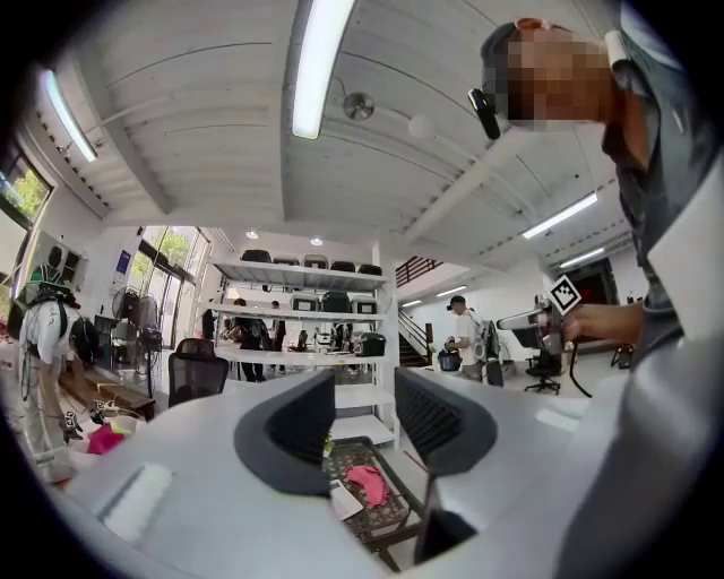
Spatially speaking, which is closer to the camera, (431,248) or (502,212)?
(502,212)

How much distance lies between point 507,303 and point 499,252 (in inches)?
69.06

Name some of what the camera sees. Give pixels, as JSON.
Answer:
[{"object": "cloth", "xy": [368, 481]}]

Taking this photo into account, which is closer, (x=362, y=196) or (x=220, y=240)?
(x=362, y=196)

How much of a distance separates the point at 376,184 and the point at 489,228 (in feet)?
7.285

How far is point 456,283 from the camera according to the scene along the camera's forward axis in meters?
5.360

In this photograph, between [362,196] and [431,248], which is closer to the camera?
[362,196]

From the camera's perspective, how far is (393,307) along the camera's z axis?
6.051 ft

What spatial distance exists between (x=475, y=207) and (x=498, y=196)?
363mm

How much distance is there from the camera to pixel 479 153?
1.279m

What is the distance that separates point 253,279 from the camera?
1.855 metres

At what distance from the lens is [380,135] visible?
123.6 centimetres

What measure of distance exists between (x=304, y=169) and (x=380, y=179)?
33.61 inches

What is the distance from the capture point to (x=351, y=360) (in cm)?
150.3

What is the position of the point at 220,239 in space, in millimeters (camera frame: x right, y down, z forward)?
(-6105, -2046, 5717)

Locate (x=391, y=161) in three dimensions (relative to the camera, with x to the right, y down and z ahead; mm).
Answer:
(278, -1320, 1517)

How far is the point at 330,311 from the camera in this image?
1.737 meters

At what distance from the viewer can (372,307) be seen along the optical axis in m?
1.925
